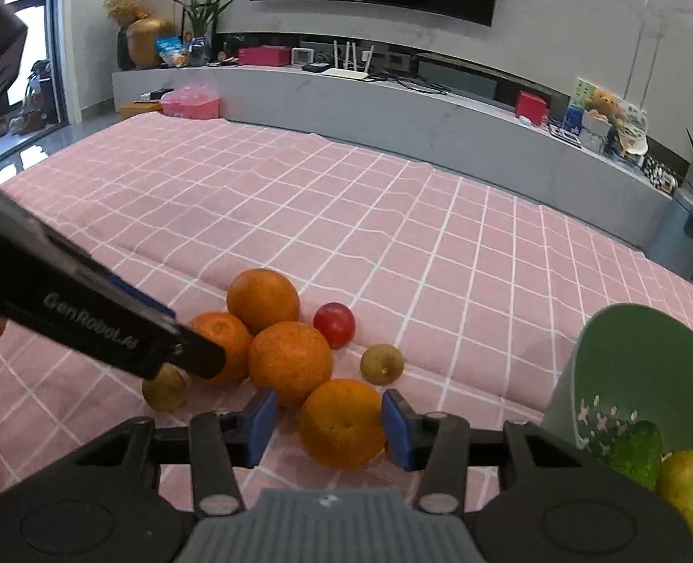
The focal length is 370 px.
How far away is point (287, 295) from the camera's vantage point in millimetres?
224

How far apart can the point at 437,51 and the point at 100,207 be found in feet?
5.559

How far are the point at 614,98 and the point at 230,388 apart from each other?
189.3cm

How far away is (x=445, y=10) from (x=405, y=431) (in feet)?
5.826

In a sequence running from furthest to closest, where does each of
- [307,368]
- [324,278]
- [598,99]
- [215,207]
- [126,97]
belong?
[126,97] > [598,99] > [215,207] > [324,278] > [307,368]

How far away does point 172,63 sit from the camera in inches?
70.58

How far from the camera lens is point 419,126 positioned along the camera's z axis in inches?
60.14

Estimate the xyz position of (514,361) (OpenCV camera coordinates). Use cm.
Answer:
(12.1, 5.6, 24.5)

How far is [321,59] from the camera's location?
1715 millimetres

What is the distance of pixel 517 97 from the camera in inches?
59.37

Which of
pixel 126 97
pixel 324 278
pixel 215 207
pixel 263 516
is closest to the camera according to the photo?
pixel 263 516

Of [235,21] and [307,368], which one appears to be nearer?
[307,368]

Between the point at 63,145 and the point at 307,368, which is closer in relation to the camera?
the point at 307,368

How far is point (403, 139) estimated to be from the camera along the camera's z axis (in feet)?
5.231

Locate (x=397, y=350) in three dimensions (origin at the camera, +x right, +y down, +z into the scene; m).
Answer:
(0.031, 0.042, 0.224)

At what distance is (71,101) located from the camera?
1.917 metres

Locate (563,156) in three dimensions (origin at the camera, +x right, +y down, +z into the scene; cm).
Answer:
(91.6, -54.1, 132.4)

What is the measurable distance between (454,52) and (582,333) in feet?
5.810

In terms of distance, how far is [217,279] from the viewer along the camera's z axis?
276mm

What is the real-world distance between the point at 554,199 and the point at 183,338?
66.50 inches

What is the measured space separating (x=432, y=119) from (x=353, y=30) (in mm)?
665

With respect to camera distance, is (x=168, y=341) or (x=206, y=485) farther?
(x=168, y=341)

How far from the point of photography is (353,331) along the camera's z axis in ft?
0.781
